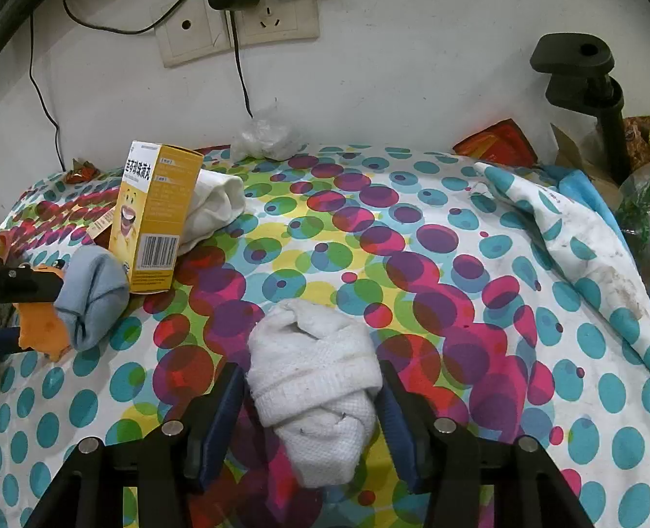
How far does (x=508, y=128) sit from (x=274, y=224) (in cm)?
23.8

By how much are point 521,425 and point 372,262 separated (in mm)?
120

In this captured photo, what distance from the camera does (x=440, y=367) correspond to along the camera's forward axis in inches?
4.87

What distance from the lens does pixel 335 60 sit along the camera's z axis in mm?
234

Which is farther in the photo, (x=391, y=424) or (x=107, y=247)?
(x=107, y=247)

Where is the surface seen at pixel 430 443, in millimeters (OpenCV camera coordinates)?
(30, 48, 67)

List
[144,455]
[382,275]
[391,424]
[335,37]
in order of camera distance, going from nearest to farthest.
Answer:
[144,455] → [391,424] → [382,275] → [335,37]

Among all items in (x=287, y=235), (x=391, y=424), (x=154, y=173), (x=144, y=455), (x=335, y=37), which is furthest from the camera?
(x=335, y=37)

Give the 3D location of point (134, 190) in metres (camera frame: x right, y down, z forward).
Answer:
(-0.108, -0.045, 0.143)

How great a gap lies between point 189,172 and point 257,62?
17.7 centimetres

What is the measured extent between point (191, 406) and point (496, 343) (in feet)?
0.432

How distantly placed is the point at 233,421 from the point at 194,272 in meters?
0.114

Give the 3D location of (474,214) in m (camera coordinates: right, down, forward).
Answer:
(0.111, -0.038, 0.201)

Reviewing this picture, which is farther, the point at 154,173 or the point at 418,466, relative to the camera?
the point at 154,173

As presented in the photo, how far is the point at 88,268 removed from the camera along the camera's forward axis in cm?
12.4

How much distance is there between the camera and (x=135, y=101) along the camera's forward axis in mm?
274

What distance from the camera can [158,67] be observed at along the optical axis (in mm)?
244

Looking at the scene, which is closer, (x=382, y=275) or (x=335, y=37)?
(x=382, y=275)

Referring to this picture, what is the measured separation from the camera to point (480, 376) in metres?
0.115

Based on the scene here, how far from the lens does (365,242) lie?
0.185m

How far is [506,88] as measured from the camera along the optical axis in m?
0.213

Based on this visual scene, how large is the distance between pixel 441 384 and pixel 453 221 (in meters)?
0.121

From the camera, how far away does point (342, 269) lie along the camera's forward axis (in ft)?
0.561
